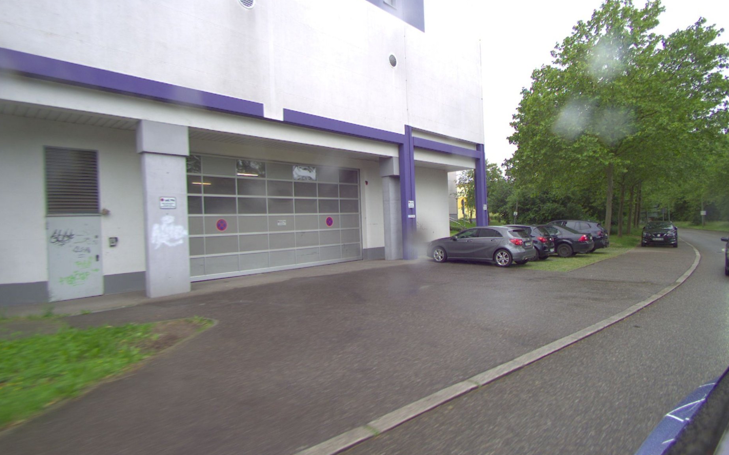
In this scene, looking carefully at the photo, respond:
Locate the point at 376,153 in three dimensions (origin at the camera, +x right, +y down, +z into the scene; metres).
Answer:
(0.50, -2.99, 16.30)

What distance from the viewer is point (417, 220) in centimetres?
2113

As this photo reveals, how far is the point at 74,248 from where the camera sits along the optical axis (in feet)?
33.9

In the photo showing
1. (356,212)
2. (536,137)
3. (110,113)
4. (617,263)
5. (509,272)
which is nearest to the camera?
(110,113)

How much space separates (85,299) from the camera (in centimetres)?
1028

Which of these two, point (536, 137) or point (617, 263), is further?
point (536, 137)

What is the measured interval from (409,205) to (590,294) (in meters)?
9.32

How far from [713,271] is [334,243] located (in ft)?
43.6

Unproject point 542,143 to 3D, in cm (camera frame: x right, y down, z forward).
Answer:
(1135, -513, 2486)

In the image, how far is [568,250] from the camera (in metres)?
17.6

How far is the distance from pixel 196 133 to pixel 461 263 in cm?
1016

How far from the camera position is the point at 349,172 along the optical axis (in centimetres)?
1985

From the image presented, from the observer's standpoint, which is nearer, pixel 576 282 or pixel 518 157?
pixel 576 282

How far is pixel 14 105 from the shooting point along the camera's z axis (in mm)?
8785

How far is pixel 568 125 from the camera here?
2180 centimetres

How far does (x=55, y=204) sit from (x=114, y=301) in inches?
117

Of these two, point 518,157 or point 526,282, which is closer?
point 526,282

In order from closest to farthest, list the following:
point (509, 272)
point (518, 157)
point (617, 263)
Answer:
point (509, 272)
point (617, 263)
point (518, 157)

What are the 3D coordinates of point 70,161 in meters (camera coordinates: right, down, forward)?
(-7.78, -1.70, 10.35)

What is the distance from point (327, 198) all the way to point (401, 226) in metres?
3.55

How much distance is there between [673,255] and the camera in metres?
17.4

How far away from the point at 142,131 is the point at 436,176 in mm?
15931

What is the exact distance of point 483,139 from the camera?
2206 cm
